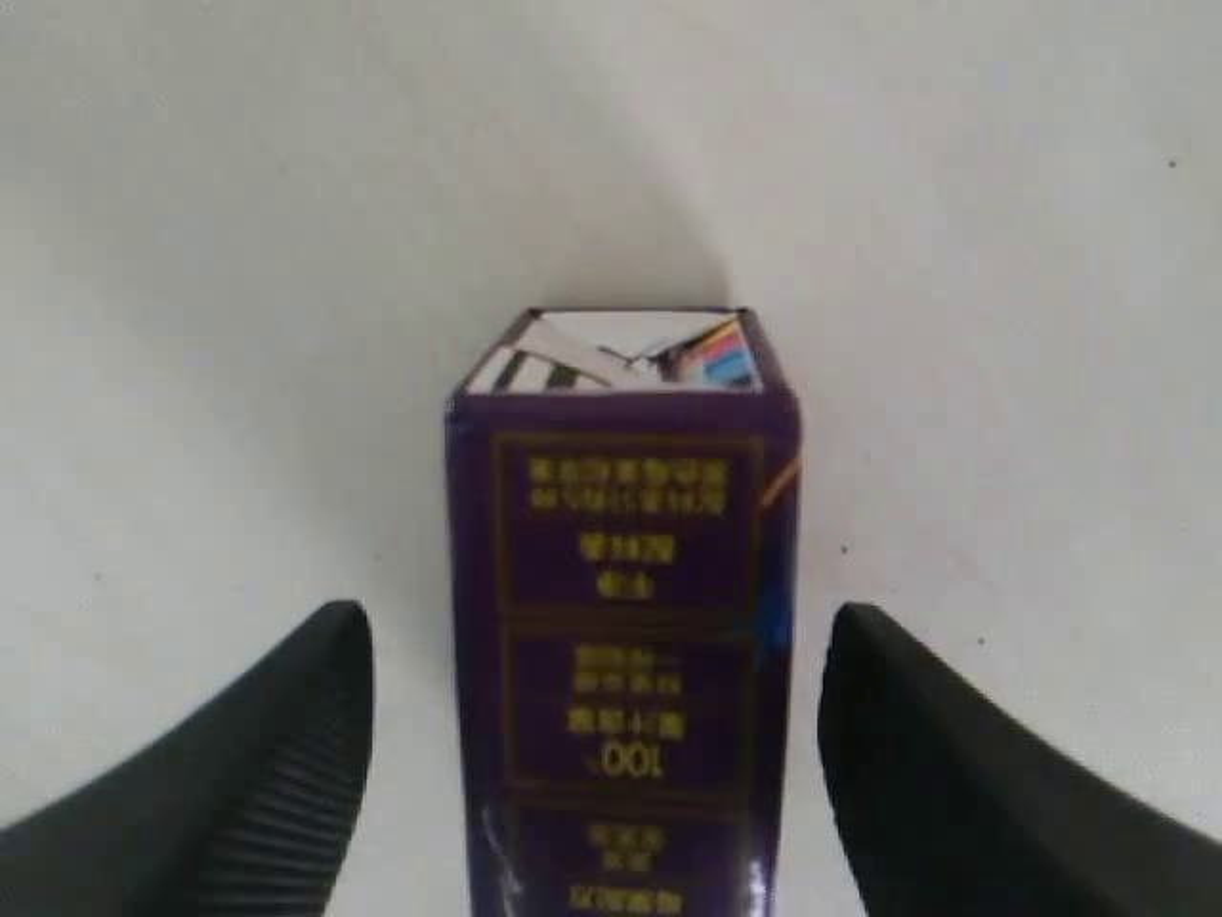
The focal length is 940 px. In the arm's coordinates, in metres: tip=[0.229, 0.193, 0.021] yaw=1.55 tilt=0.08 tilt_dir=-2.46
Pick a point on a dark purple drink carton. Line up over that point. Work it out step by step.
Dark purple drink carton: pixel (629, 633)
Where the gripper would land: (603, 668)
Offset right in the image: about 0.004 m
Offset up in the image: about 0.020 m
Image right, in the arm's axes = (cos(yaw), sin(yaw)) = (cos(1.55), sin(1.55)) = (0.021, 1.000)
Image up, in the arm's axes = (-sin(yaw), cos(yaw)) = (-1.000, 0.021)
Move = offset right * image right + offset up * image up = 0.004 * (0.021, 1.000) + 0.020 * (-1.000, 0.021) = (-0.020, 0.004) m
New position = tip + move = (0.229, 0.193) + (-0.020, 0.004) = (0.209, 0.197) m
Length of the move = sqrt((-0.020)^2 + 0.004^2) = 0.02040 m
Already lined up (within 0.02 m)? 0.02040 >= 0.02, so no
